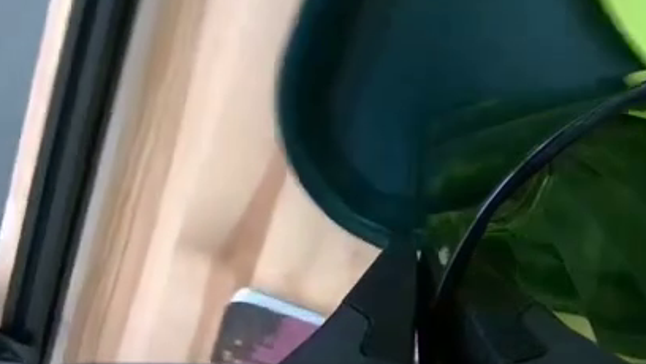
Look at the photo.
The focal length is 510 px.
Looking through the camera, the point at (143, 46) is about 11 inches away.
Measured from the camera, the closer of the point at (140, 45) and the point at (464, 166) is the point at (464, 166).
The z-distance from the camera to the point at (57, 298) is 12 inches.
The depth of the point at (368, 133) is 10 inches.
Along the camera's viewing axis, the point at (97, 152) is 11 inches out.
Seen from the camera, the point at (197, 146) lies at a depth of 11 inches.
